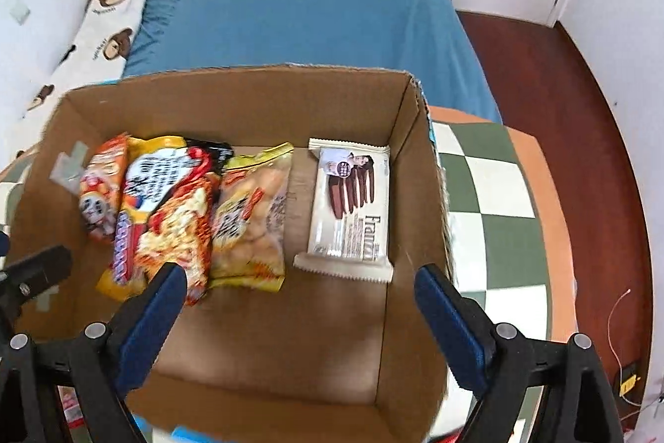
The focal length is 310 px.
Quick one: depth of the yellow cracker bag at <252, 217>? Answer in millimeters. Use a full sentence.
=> From the viewpoint of this photo, the yellow cracker bag at <252, 217> is 244mm away.
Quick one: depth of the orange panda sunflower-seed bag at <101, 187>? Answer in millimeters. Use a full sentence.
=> From the viewpoint of this photo, the orange panda sunflower-seed bag at <101, 187> is 252mm away.
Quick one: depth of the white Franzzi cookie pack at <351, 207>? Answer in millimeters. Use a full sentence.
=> From the viewpoint of this photo, the white Franzzi cookie pack at <351, 207> is 246mm away.
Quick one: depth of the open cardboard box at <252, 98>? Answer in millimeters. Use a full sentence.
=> From the viewpoint of this photo, the open cardboard box at <252, 98> is 239mm away.
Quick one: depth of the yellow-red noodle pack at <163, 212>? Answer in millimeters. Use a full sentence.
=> From the viewpoint of this photo, the yellow-red noodle pack at <163, 212> is 243mm away.
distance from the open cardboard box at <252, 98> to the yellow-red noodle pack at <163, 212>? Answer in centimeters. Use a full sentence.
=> The real-world distance between the open cardboard box at <252, 98> and the yellow-red noodle pack at <163, 212> is approximately 12.2cm.
